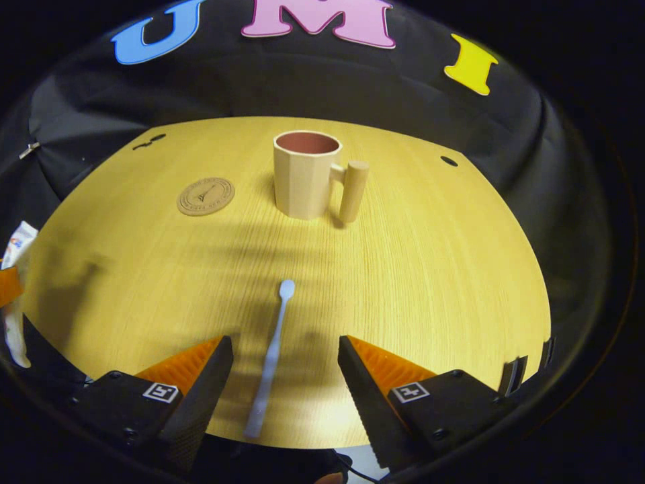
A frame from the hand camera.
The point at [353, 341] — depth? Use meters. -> around 0.135 m
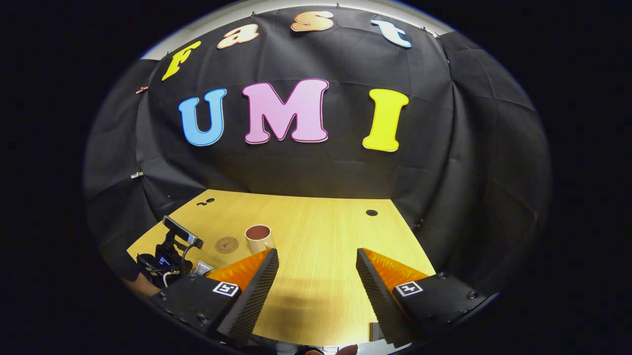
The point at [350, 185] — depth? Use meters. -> around 0.717 m
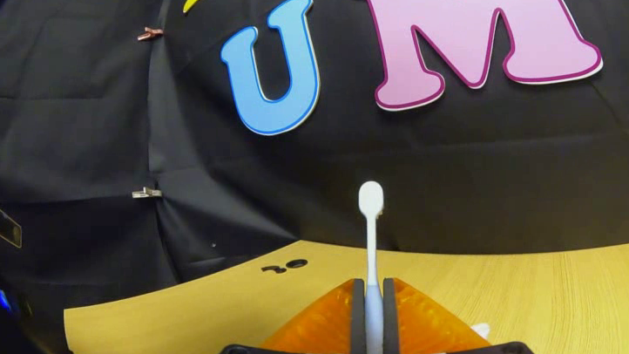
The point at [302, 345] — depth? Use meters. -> around 0.084 m
